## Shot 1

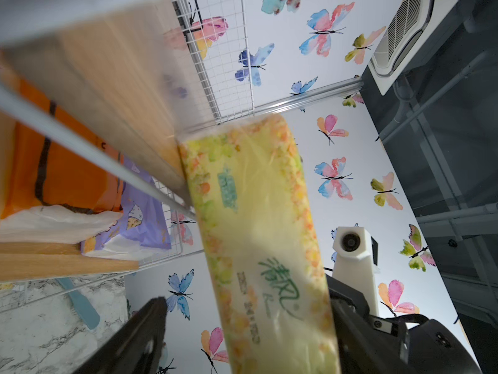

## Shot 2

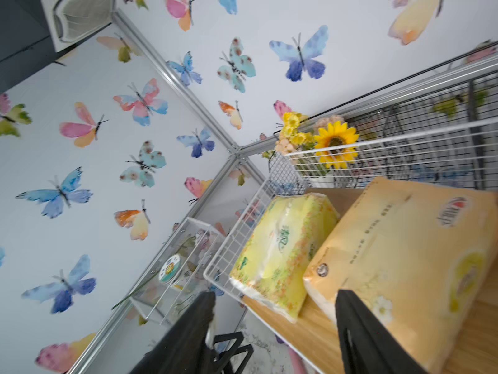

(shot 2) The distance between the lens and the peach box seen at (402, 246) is 13.7 cm.
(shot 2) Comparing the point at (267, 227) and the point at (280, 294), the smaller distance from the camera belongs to the point at (280, 294).
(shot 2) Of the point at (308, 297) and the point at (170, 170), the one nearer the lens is the point at (308, 297).
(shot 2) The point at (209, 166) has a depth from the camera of 83.5 cm.
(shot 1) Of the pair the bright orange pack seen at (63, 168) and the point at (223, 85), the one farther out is the point at (223, 85).
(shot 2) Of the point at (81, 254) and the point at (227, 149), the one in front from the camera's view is the point at (81, 254).
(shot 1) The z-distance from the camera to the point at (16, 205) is 12.2 cm.
